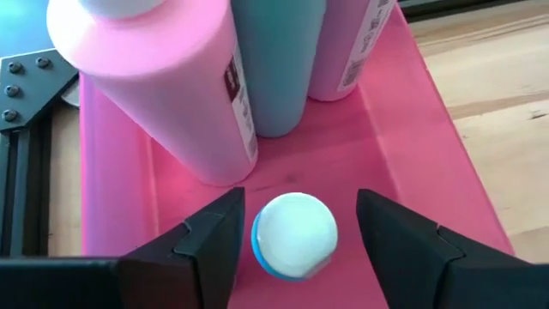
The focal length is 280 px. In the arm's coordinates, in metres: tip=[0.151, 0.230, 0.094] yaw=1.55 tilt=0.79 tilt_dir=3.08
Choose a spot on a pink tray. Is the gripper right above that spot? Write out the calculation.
Pink tray: at (403, 129)
Going straight down, the gripper lands at: (301, 205)
Offset right in the picture ≈ 0.075 m
Offset up in the picture ≈ 0.064 m
Picture right, in the arm's axes = (cos(yaw), sin(yaw)) = (cos(1.55), sin(1.55)) = (0.021, 1.000)
Picture up, in the arm's axes = (-sin(yaw), cos(yaw)) = (-1.000, 0.021)
Move = offset right × picture right + offset up × picture up = 0.075 × (0.021, 1.000) + 0.064 × (-1.000, 0.021) = (-0.062, 0.076) m
New position = tip + move = (0.151, 0.230) + (-0.062, 0.076) = (0.089, 0.306) m
Distance to move = √((-0.062)² + 0.076²) = 0.098 m
Lined up (within 0.02 m)? 0.098 ≥ 0.02, so no
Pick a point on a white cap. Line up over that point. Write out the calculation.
White cap: at (294, 233)
Going straight down, the gripper lands at: (301, 205)
Offset right in the picture ≈ -0.006 m
Offset up in the picture ≈ -0.015 m
Picture right, in the arm's axes = (cos(yaw), sin(yaw)) = (cos(1.55), sin(1.55)) = (0.021, 1.000)
Picture up, in the arm's axes = (-sin(yaw), cos(yaw)) = (-1.000, 0.021)
Move = offset right × picture right + offset up × picture up = -0.006 × (0.021, 1.000) + (-0.015) × (-1.000, 0.021) = (0.015, -0.006) m
New position = tip + move = (0.151, 0.230) + (0.015, -0.006) = (0.166, 0.224) m
Distance to move = √(0.015² + (-0.006)²) = 0.016 m
Lined up already (within 0.02 m)? 0.016 < 0.02, so yes
